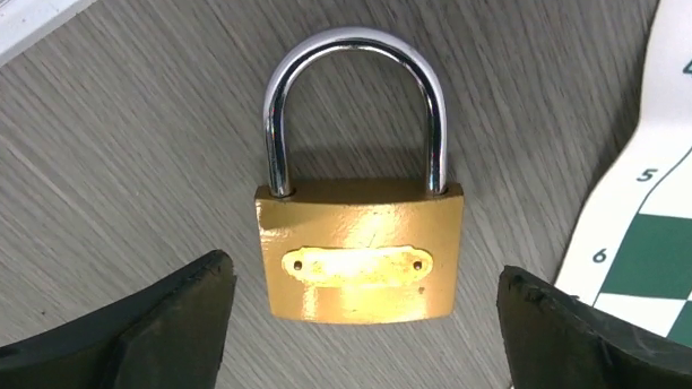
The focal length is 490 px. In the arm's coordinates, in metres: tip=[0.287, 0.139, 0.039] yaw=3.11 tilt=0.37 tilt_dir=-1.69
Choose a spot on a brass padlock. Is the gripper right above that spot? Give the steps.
Brass padlock: at (357, 234)
Going straight down, the gripper lands at: (365, 253)
Offset right in the picture ≈ -0.002 m
Offset up in the picture ≈ 0.007 m
Picture right, in the arm's axes = (cos(yaw), sin(yaw)) = (cos(3.11), sin(3.11)) = (-1.000, 0.032)
Picture up, in the arm's axes = (-sin(yaw), cos(yaw)) = (-0.032, -1.000)
Move = offset right · picture right + offset up · picture up = -0.002 · (-1.000, 0.032) + 0.007 · (-0.032, -1.000) = (0.002, -0.007) m
Target = tip + move = (0.287, 0.139) + (0.002, -0.007) = (0.289, 0.132) m
Length of the move = √(0.002² + (-0.007)²) = 0.007 m
Lined up (within 0.02 m)? 0.007 < 0.02, so yes
